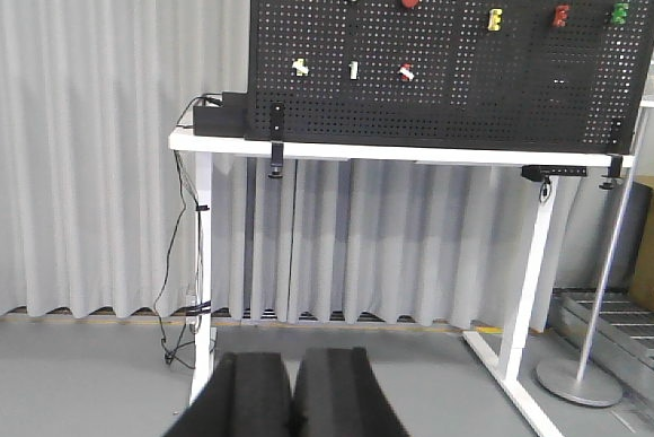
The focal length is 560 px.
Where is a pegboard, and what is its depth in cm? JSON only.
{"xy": [532, 85], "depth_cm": 135.9}
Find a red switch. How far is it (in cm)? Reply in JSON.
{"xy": [562, 19], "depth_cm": 128.9}
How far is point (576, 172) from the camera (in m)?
1.41
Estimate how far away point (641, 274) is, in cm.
218.6
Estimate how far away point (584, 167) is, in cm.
140.9
